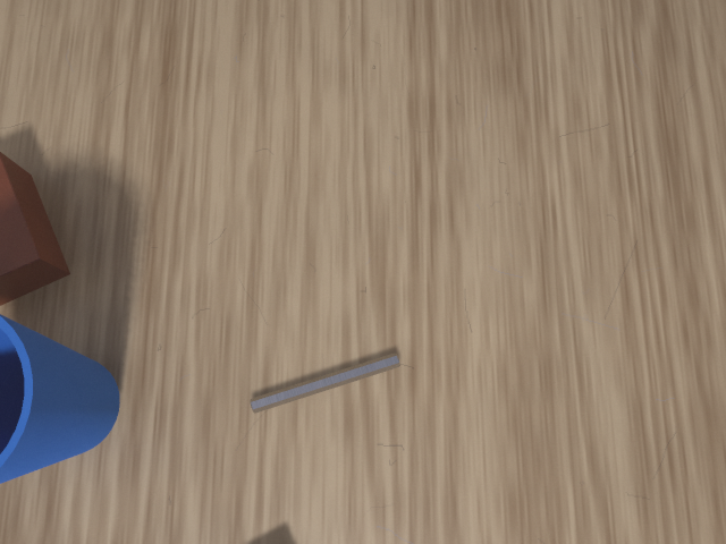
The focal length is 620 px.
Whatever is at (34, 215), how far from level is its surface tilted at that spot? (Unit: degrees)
90 deg
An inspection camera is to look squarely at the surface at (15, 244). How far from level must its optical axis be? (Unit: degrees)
90 deg
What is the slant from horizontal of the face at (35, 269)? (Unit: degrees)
90 deg
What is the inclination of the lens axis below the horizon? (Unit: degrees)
77 deg
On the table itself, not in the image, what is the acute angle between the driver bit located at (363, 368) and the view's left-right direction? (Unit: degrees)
18 deg
